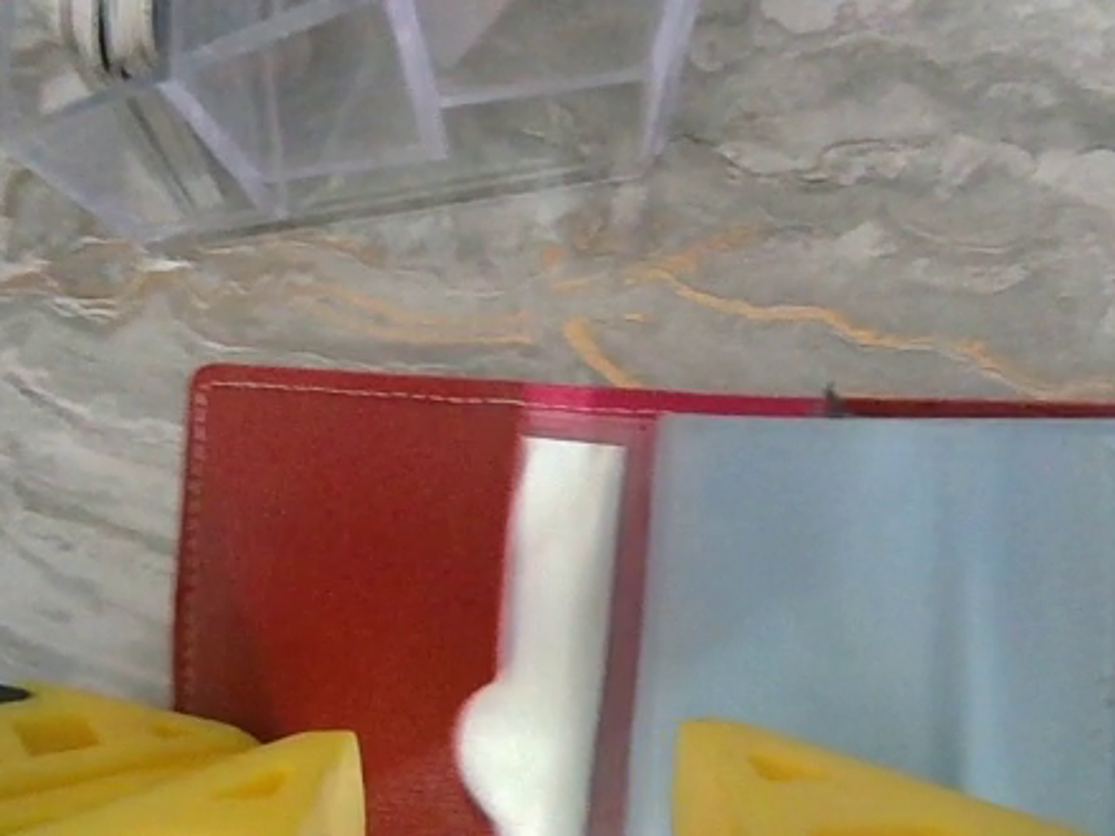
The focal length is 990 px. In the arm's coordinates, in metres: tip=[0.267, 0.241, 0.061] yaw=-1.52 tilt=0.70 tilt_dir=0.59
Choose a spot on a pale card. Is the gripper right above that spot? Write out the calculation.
Pale card: pixel (556, 629)
Where the gripper would land: (636, 709)
Offset right in the image ≈ -0.011 m
Offset up in the image ≈ 0.011 m
Image right, in the arm's axes = (cos(yaw), sin(yaw)) = (cos(-1.52), sin(-1.52)) = (0.051, -0.999)
Image up, in the arm's axes = (-sin(yaw), cos(yaw)) = (0.999, 0.051)
Move = offset right × image right + offset up × image up = -0.011 × (0.051, -0.999) + 0.011 × (0.999, 0.051) = (0.010, 0.012) m
Goal = tip + move = (0.267, 0.241) + (0.010, 0.012) = (0.277, 0.253) m
Distance to move = √(0.010² + 0.012²) = 0.016 m
Lined up (within 0.02 m)? 0.016 < 0.02, so yes
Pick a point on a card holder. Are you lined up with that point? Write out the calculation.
Card holder: pixel (340, 553)
Where the gripper would land: (636, 709)
Offset right in the image ≈ -0.046 m
Offset up in the image ≈ 0.021 m
Image right, in the arm's axes = (cos(yaw), sin(yaw)) = (cos(-1.52), sin(-1.52)) = (0.051, -0.999)
Image up, in the arm's axes = (-sin(yaw), cos(yaw)) = (0.999, 0.051)
Move = offset right × image right + offset up × image up = -0.046 × (0.051, -0.999) + 0.021 × (0.999, 0.051) = (0.019, 0.047) m
Goal = tip + move = (0.267, 0.241) + (0.019, 0.047) = (0.286, 0.288) m
Distance to move = √(0.019² + 0.047²) = 0.051 m
Lined up (within 0.02 m)? 0.051 ≥ 0.02, so no
